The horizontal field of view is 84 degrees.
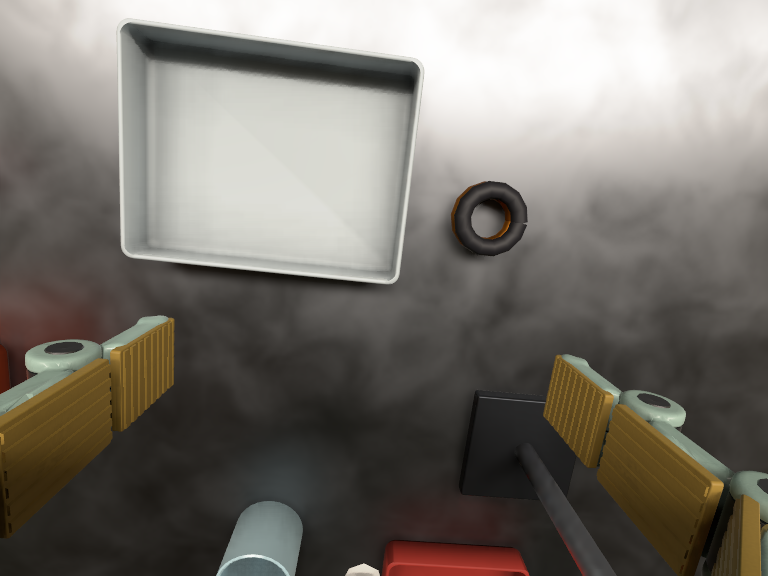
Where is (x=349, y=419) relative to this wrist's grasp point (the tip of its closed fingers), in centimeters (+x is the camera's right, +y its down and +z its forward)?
(-2.0, 6.8, 14.3)

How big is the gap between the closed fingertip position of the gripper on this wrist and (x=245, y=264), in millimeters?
128

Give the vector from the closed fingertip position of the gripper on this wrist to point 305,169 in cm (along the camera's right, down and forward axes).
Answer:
(-4.7, -12.0, 9.4)

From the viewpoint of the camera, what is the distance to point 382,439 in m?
0.35

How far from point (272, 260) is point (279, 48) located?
135mm

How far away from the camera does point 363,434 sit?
1.141ft

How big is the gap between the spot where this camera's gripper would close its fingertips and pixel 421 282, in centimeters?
13.2

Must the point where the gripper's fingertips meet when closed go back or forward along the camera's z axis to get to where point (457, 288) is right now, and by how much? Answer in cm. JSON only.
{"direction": "forward", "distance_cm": 12.2}

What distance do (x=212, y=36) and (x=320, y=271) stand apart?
0.15 meters

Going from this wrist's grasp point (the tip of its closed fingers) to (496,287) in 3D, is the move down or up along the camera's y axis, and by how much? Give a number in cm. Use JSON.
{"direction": "up", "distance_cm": 3.8}

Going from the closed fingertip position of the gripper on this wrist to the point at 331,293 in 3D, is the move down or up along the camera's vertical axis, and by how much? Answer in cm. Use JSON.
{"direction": "up", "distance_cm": 3.4}

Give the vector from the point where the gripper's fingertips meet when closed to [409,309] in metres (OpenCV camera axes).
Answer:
(0.027, -0.021, 0.124)

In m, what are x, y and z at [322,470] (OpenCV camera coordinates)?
(-0.051, 0.151, 0.354)

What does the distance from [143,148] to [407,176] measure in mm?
176

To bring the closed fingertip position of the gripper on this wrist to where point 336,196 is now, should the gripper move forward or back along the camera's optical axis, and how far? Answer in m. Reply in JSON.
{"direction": "forward", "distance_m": 0.099}

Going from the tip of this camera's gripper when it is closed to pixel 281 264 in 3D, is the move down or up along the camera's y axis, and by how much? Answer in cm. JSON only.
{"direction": "up", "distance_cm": 5.4}

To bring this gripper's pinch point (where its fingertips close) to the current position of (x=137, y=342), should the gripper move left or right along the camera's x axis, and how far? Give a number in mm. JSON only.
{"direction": "left", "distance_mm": 86}

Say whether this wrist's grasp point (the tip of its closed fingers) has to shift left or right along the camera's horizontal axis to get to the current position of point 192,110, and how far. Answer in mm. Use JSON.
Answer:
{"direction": "left", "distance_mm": 120}

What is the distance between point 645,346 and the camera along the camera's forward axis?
0.34 m

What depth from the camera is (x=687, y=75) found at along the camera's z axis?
29.7 cm
